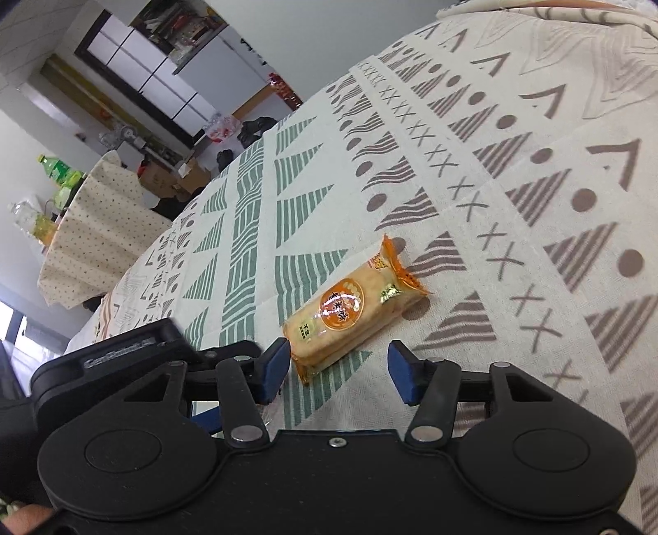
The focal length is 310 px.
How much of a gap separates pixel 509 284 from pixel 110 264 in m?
1.02

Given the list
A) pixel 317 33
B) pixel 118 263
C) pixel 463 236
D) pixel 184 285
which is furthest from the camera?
pixel 317 33

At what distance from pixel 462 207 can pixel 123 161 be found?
121.83 inches

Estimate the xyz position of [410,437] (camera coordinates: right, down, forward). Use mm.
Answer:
(15, 35, 56)

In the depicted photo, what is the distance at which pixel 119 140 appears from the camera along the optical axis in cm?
226.2

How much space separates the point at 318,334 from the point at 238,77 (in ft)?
8.62

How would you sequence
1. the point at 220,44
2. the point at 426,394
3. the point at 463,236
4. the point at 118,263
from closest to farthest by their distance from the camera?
the point at 426,394 → the point at 463,236 → the point at 118,263 → the point at 220,44

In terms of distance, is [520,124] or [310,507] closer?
[310,507]

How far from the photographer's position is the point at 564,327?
0.11m

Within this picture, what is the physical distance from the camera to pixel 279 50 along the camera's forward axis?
1099mm

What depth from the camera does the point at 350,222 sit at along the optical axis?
0.24 m

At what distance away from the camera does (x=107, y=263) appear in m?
0.77

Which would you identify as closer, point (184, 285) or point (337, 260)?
point (337, 260)

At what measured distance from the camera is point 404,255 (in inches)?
7.64

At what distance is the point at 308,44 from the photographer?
1089 millimetres

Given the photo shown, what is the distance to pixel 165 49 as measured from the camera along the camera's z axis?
1990 mm

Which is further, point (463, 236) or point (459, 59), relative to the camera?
point (459, 59)

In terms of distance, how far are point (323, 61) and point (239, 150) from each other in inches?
37.31

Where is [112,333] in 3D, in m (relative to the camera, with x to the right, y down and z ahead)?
(-0.518, 0.147, 0.557)

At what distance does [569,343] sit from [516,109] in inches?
6.92

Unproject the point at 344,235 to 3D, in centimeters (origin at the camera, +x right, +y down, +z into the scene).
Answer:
(0.6, -2.6, 23.6)

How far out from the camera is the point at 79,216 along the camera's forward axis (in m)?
0.66

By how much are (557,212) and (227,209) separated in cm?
39.1
